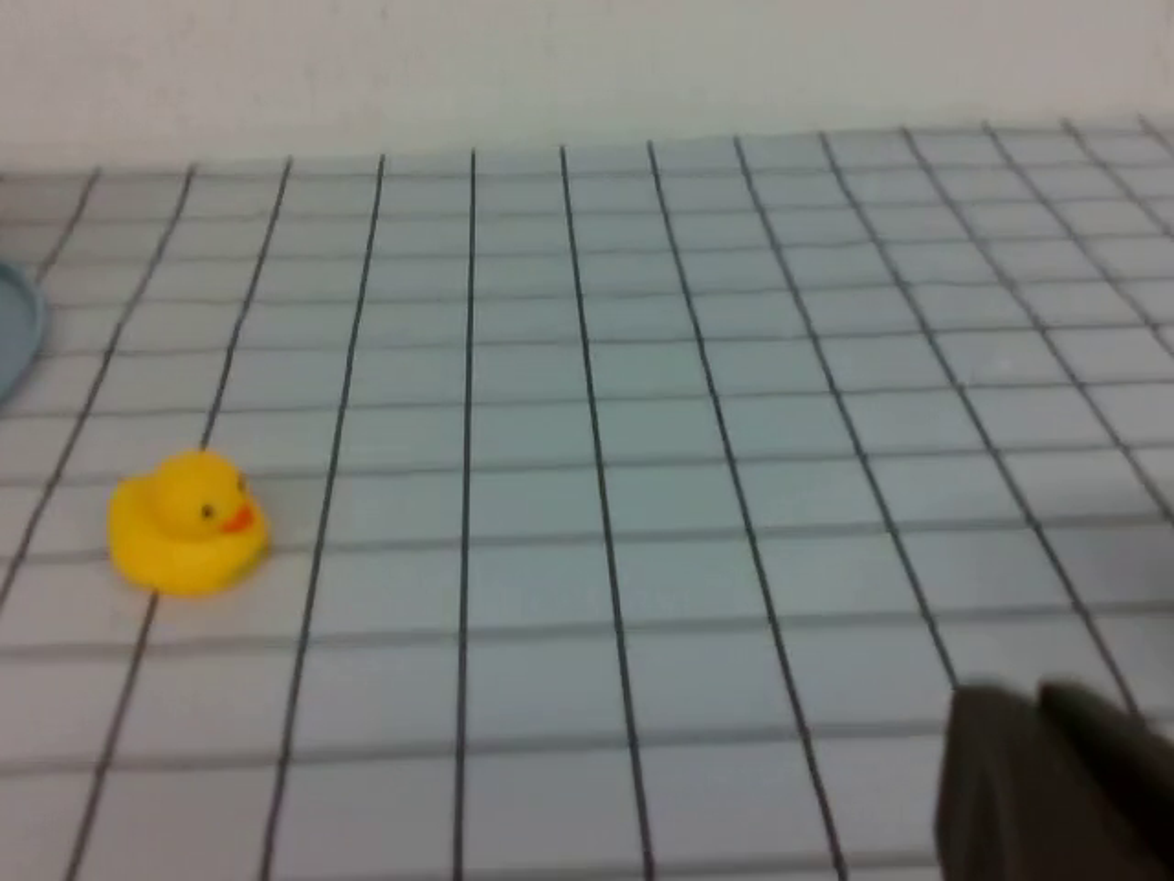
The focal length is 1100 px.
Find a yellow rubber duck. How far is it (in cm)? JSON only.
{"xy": [186, 524], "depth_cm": 28.1}
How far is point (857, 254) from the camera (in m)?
0.44
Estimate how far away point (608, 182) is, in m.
0.47
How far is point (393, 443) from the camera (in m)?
0.34
